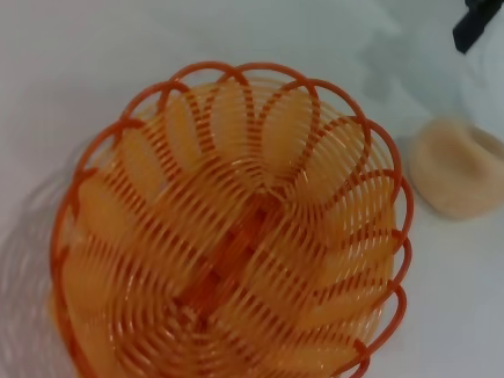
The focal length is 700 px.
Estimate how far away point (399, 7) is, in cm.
49.7
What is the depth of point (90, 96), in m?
0.33
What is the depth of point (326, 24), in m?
0.45
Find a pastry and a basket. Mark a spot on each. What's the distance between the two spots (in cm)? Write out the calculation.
Pastry: at (464, 166), depth ≈ 37.1 cm
Basket: at (229, 248), depth ≈ 29.9 cm
Difference across the image ≈ 11.8 cm
Depth difference = 37.1 - 29.9 = 7.2 cm
Straight-line distance = sqrt(difference across the image^2 + depth difference^2) = sqrt(11.8^2 + 7.2^2) = 13.8 cm
